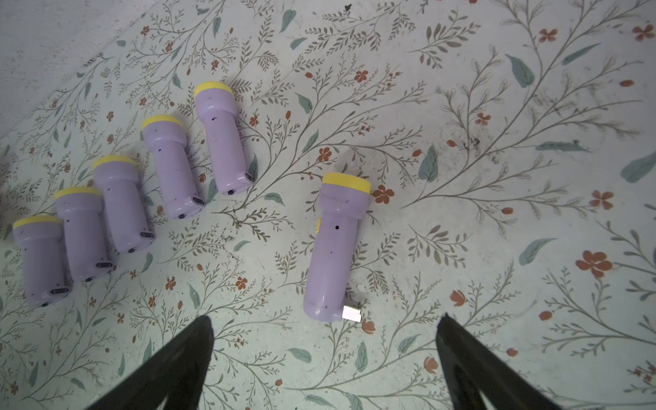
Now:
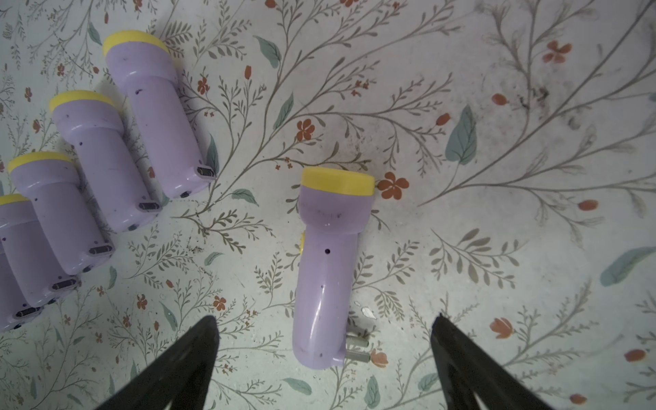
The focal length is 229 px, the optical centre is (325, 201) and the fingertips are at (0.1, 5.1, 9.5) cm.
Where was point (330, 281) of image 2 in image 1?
[337, 249]
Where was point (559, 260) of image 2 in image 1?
[492, 247]
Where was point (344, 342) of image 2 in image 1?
[343, 304]
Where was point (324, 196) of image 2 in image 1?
[338, 189]
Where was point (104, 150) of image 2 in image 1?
[174, 156]
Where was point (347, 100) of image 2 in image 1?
[355, 137]
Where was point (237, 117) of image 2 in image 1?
[276, 143]
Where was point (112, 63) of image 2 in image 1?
[201, 99]
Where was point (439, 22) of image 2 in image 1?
[414, 96]
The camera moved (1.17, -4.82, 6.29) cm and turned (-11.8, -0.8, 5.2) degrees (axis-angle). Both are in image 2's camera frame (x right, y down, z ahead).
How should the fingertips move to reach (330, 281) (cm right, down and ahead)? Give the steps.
Same point in image 1: (337, 249)
Lens distortion: small
Corrected for the turn = (337, 249) rotated by (11.8, 0.8, -5.2) degrees = (342, 200)
Parallax in y = 200 - 281 = -81 px
Pixels from centre = 200 - 201 = -1 px
Depth = (focal length × move down - pixels from centre × move ahead) / parallax = (229 × (-4.82) - (-1) × 6.29) / (-81) = (-1103.78 - (-6.29)) / (-81) = -1097.49 / (-81) = 13.5 cm
Right of the camera ≈ 0.3 cm
Down from the camera ≈ 4.4 cm
Offset = (right, down, depth) - fingertips = (0.3, 4.4, 13.5) - (0.1, 5.1, 9.5) = (0.2, -0.7, 4.0) cm
Between the fingers? no
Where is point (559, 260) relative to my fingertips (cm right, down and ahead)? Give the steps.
Same point in image 1: (492, 247)
Lens distortion: small
Corrected for the turn = (492, 247) rotated by (11.8, 0.8, -5.2) degrees = (496, 184)
Parallax in y = 184 - 260 = -76 px
Pixels from centre = 184 - 201 = -17 px
Depth = (focal length × move down - pixels from centre × move ahead) / parallax = (229 × (-4.82) - (-17) × 6.29) / (-76) = (-1103.78 - (-106.93)) / (-76) = -996.85 / (-76) = 13.1 cm
Right of the camera ≈ 13.4 cm
Down from the camera ≈ 3.2 cm
Offset = (right, down, depth) - fingertips = (13.4, 3.2, 13.1) - (0.1, 5.1, 9.5) = (13.3, -1.9, 3.6) cm
Between the fingers? no
